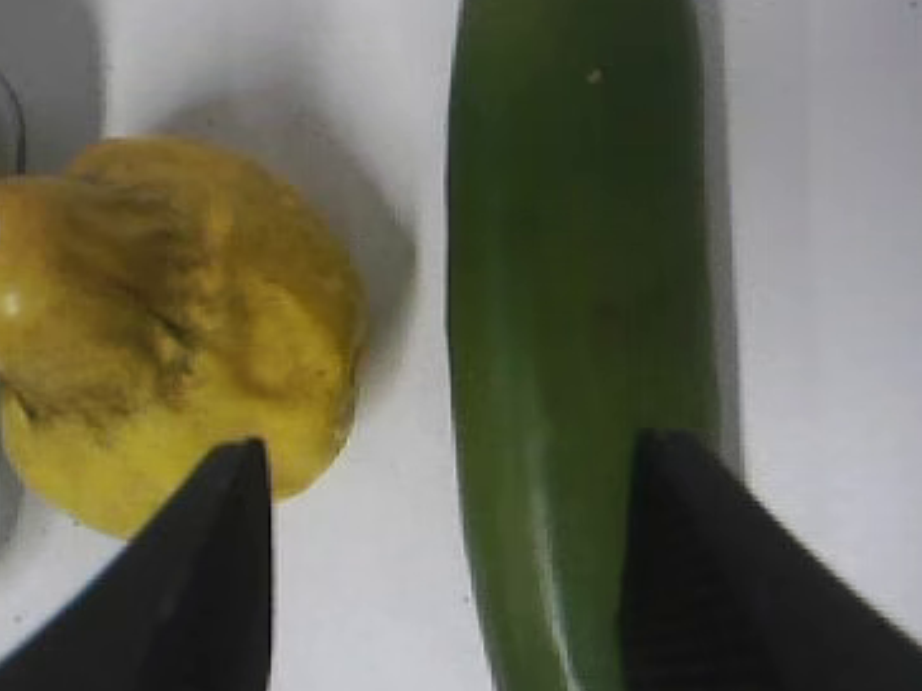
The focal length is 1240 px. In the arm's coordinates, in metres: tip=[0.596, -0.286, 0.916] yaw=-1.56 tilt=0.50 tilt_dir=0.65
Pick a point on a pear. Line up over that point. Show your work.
Pear: pixel (158, 332)
Where the gripper would land: (592, 402)
Gap right in the image ≈ -0.067 m
Gap up in the image ≈ 0.012 m
Image right, in the arm's axes = (cos(yaw), sin(yaw)) = (cos(-1.56), sin(-1.56)) = (0.011, -1.000)
Image up, in the arm's axes = (-sin(yaw), cos(yaw)) = (1.000, 0.011)
Move = gap right * image right + gap up * image up = -0.067 * (0.011, -1.000) + 0.012 * (1.000, 0.011) = (0.011, 0.067) m
Goal = tip + move = (0.596, -0.286) + (0.011, 0.067) = (0.607, -0.219) m
Length of the move = sqrt(0.011^2 + 0.067^2) = 0.068 m
Lined up already (within 0.02 m)? 0.068 >= 0.02, so no
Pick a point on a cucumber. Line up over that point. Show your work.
Cucumber: pixel (573, 332)
Where the gripper would land: (592, 402)
Gap right in the image ≈ -0.003 m
Gap up in the image ≈ 0.011 m
Image right, in the arm's axes = (cos(yaw), sin(yaw)) = (cos(-1.56), sin(-1.56)) = (0.011, -1.000)
Image up, in the arm's axes = (-sin(yaw), cos(yaw)) = (1.000, 0.011)
Move = gap right * image right + gap up * image up = -0.003 * (0.011, -1.000) + 0.011 * (1.000, 0.011) = (0.011, 0.003) m
Goal = tip + move = (0.596, -0.286) + (0.011, 0.003) = (0.607, -0.283) m
Length of the move = sqrt(0.011^2 + 0.003^2) = 0.011 m
Lined up already (within 0.02 m)? 0.011 < 0.02, so yes
